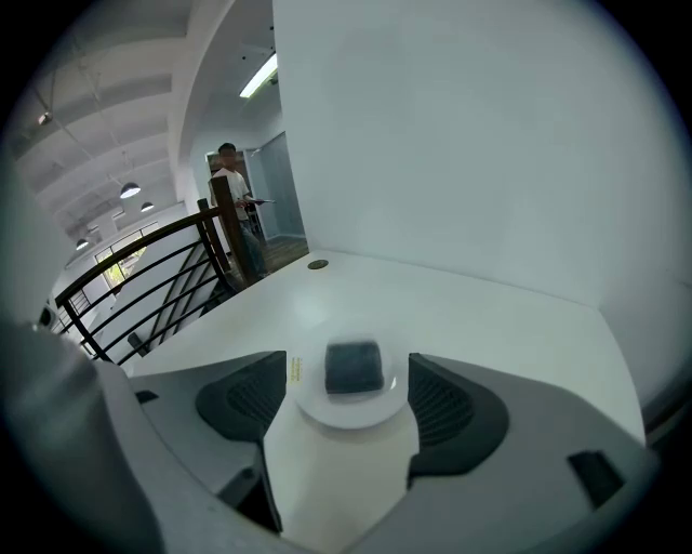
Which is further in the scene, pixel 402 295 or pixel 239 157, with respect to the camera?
pixel 239 157

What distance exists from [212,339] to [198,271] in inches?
99.60

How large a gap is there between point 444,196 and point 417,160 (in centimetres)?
8.7

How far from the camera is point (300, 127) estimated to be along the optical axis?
0.367m

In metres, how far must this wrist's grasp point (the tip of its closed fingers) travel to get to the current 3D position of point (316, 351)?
0.109

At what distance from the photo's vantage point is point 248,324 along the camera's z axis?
0.270 m

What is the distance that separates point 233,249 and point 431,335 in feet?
5.952

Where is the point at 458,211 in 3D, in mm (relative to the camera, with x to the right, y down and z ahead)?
(215, -121, 261)

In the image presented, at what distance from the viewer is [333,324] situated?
0.779 feet

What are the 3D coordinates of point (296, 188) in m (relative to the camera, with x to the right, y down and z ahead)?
(-0.163, -0.288, 0.492)

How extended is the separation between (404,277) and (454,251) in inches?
4.68

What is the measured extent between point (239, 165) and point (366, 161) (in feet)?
16.713

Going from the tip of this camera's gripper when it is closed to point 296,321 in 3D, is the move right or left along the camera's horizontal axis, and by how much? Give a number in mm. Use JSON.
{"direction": "left", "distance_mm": 75}

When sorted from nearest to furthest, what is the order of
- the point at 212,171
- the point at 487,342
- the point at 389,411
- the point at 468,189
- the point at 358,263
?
the point at 389,411 < the point at 487,342 < the point at 468,189 < the point at 358,263 < the point at 212,171

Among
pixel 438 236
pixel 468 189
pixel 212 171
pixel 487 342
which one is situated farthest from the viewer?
pixel 212 171

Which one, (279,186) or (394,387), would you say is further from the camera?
(279,186)

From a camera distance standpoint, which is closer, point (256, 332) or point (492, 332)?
point (492, 332)

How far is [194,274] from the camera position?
1.840 m

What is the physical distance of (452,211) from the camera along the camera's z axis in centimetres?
26.8

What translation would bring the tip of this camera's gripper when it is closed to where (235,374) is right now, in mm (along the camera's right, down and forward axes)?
(-35, -15, -58)

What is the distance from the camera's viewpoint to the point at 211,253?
1.287 metres

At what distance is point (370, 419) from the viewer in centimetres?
11.8

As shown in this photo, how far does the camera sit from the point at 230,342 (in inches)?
9.16

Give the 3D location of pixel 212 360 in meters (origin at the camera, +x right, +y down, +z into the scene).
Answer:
(-0.213, 0.137, 0.199)

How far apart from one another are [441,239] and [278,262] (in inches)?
117.50

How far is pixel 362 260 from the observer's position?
1.405ft

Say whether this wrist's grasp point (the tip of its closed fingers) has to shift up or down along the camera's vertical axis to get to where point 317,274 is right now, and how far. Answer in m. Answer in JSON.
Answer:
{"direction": "up", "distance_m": 0.056}
